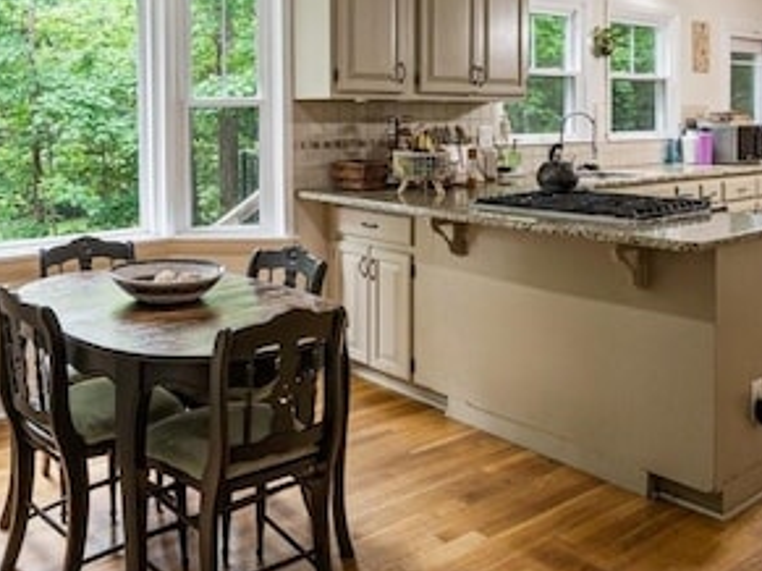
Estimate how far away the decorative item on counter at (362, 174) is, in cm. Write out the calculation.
Edge pixels: (329, 172), (388, 172)
Real size ≈ 30.6 cm
Apparent size = 388 - 329 = 59 px
Focal length ≈ 860 px
Depth = focal length × real size / apparent size = 860 × 30.6 / 59 = 446.0 cm
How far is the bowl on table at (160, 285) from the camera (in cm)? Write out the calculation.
Edge pixels: (112, 278), (224, 273)
Real size ≈ 32.5 cm
Apparent size = √((224 - 112)² + (278 - 273)²) = 112 px
Depth = focal length × real size / apparent size = 860 × 32.5 / 112 = 249.6 cm
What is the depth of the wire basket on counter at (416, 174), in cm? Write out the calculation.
Edge pixels: (391, 172), (448, 172)
Real size ≈ 29.1 cm
Apparent size = 448 - 391 = 57 px
Depth = focal length × real size / apparent size = 860 × 29.1 / 57 = 439.1 cm
